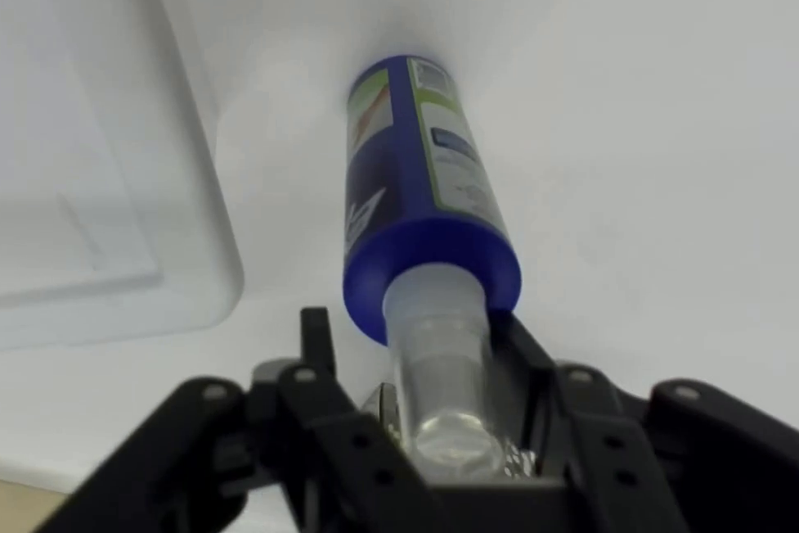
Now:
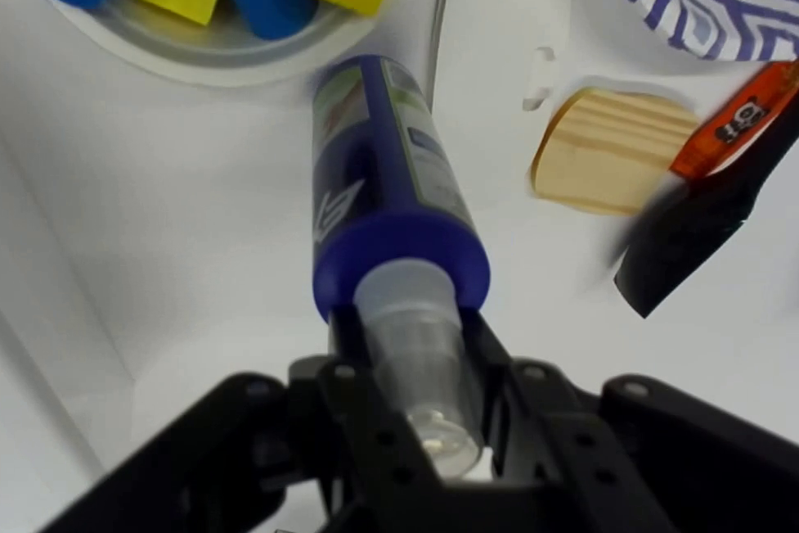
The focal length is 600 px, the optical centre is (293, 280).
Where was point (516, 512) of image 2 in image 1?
on the gripper
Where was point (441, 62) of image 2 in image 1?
out of view
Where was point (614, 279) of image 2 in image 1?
out of view
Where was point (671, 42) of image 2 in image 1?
out of view
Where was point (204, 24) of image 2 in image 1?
out of view
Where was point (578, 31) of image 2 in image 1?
out of view
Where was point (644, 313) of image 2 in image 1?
out of view
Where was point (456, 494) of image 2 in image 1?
on the gripper
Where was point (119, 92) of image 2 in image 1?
out of view
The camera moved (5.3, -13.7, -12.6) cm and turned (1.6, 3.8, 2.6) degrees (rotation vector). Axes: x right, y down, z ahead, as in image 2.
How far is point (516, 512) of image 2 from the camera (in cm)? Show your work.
Match in image 1: it moves with the camera, so can't triangulate
Depth by eye ≈ 9.0 cm
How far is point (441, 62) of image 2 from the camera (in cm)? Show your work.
Match in image 1: out of view, so can't triangulate
Depth by eye ≈ 28.4 cm
